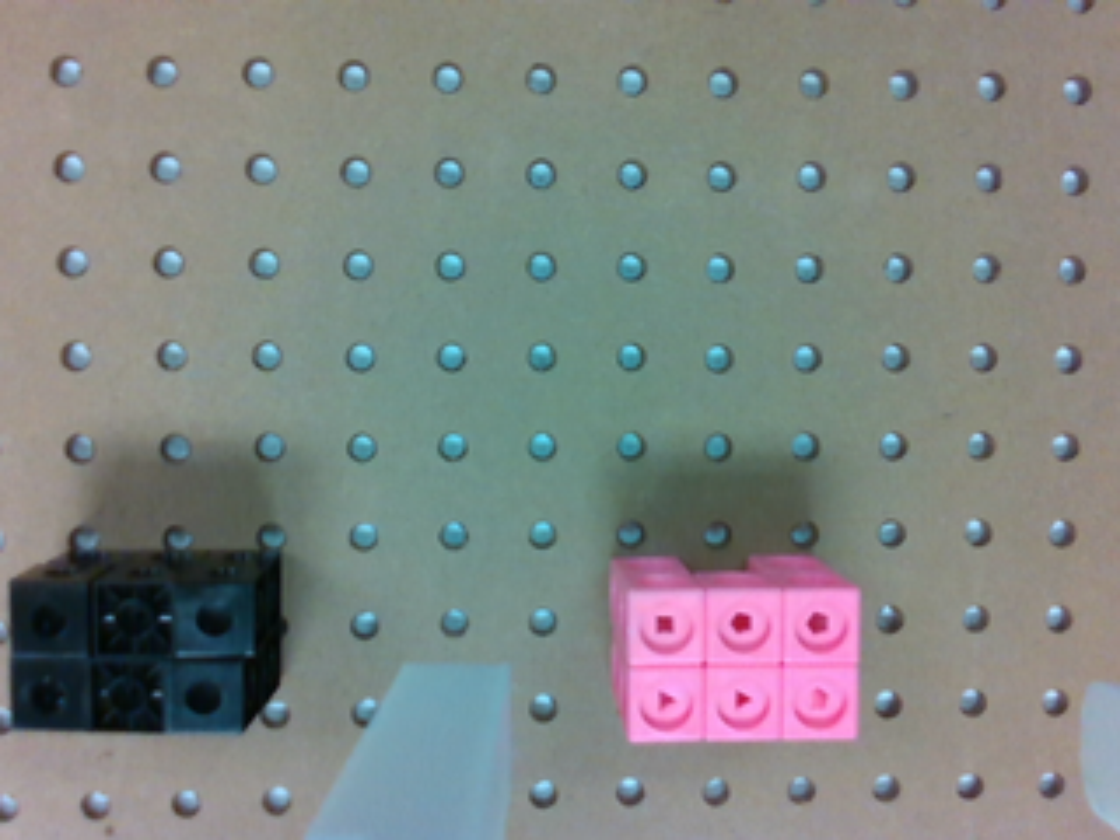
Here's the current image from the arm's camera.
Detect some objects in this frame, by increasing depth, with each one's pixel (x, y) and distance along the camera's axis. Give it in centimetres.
- black plastic block: [50, 603], 26.2 cm
- black plastic block: [225, 603], 26.5 cm
- black plastic block: [134, 614], 26.6 cm
- black plastic block: [222, 694], 26.6 cm
- black plastic block: [127, 694], 26.7 cm
- black plastic block: [50, 691], 26.7 cm
- pink plastic block: [659, 610], 27.0 cm
- pink plastic block: [743, 607], 27.1 cm
- pink plastic block: [663, 705], 27.2 cm
- pink plastic block: [820, 603], 27.2 cm
- pink plastic block: [743, 705], 27.4 cm
- pink plastic block: [820, 701], 27.7 cm
- pink plastic block: [621, 568], 29.4 cm

